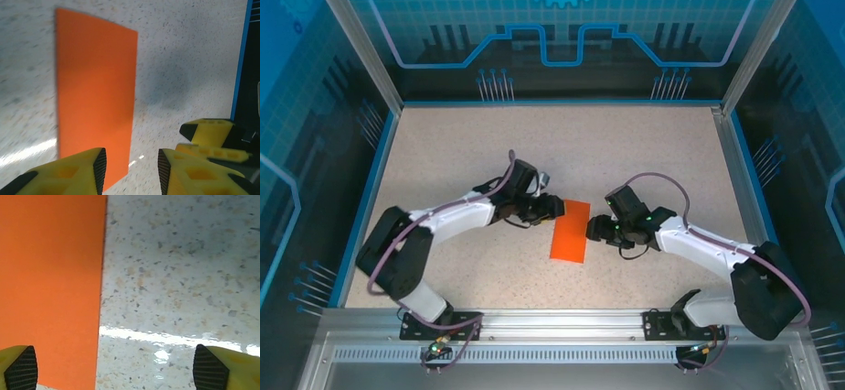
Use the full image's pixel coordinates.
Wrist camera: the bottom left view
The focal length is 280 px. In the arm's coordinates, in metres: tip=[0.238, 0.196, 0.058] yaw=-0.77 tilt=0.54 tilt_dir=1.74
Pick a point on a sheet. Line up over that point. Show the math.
Sheet: at (39, 225)
Where the gripper would land: (159, 311)
Error right in the image ≈ -0.072 m
Error up in the image ≈ 0.041 m
Image right, in the arm's axes = (cos(yaw), sin(yaw)) = (cos(-0.77), sin(-0.77)) = (0.718, -0.696)
Image up, in the arm's axes = (-sin(yaw), cos(yaw)) = (0.696, 0.718)
Move = error right · image right + error up · image up = -0.072 · (0.718, -0.696) + 0.041 · (0.696, 0.718) = (-0.023, 0.080) m
New position = tip + move = (0.238, 0.196) + (-0.023, 0.080) = (0.215, 0.276) m
Length of the move = √((-0.023)² + 0.080²) = 0.083 m
Lined up already (within 0.02 m)? 0.083 ≥ 0.02, so no
